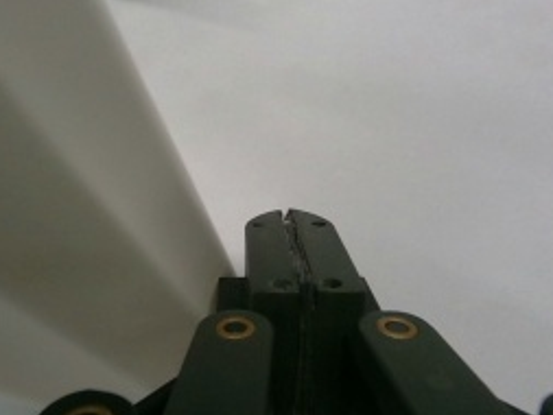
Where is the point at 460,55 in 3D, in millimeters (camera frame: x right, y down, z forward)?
(56, -46, 151)

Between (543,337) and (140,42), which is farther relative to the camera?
(140,42)

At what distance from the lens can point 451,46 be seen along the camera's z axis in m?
0.153

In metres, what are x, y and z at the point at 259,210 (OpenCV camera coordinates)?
(-0.005, 0.001, 0.130)

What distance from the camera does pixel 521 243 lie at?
0.118 meters

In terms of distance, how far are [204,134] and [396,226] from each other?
0.064 meters

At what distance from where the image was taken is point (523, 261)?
116 millimetres

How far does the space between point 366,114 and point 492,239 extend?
0.050 m

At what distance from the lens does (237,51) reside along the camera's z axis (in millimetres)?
164

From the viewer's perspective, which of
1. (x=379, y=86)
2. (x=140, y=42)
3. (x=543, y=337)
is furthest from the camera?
(x=140, y=42)

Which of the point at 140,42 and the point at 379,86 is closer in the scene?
the point at 379,86

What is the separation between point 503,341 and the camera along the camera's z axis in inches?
4.20

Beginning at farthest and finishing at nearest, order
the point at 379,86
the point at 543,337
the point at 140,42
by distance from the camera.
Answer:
the point at 140,42 → the point at 379,86 → the point at 543,337

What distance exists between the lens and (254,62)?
6.31 inches

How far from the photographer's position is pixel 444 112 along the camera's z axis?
14.1cm

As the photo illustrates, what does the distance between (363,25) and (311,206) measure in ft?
0.236

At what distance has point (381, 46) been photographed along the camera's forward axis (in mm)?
157

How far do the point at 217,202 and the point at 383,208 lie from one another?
45 mm

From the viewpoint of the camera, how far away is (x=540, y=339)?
0.348 feet

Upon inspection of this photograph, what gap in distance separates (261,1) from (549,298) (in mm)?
134

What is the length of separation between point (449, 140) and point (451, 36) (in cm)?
4.2

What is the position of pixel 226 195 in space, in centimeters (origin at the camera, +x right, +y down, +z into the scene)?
(-1.4, -0.3, 13.4)
